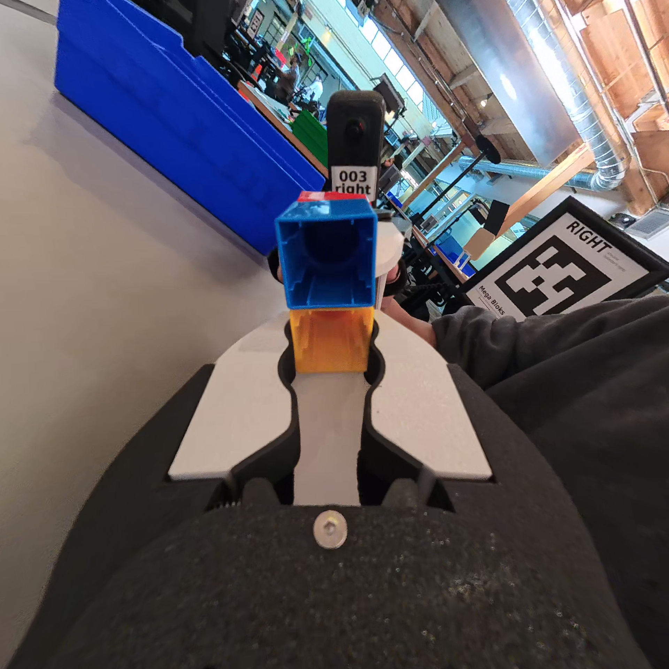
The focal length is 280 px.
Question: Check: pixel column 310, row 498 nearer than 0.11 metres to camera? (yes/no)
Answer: No.

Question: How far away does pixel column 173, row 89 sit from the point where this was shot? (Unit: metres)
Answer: It's about 0.278 metres away.

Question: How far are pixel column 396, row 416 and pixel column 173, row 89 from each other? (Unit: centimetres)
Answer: Looks like 37.8 centimetres.

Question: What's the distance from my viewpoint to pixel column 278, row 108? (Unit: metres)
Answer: 1.696 metres.

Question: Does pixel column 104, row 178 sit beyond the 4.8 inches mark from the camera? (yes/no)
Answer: Yes.

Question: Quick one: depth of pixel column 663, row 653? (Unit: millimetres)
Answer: I'd estimate 194 millimetres.

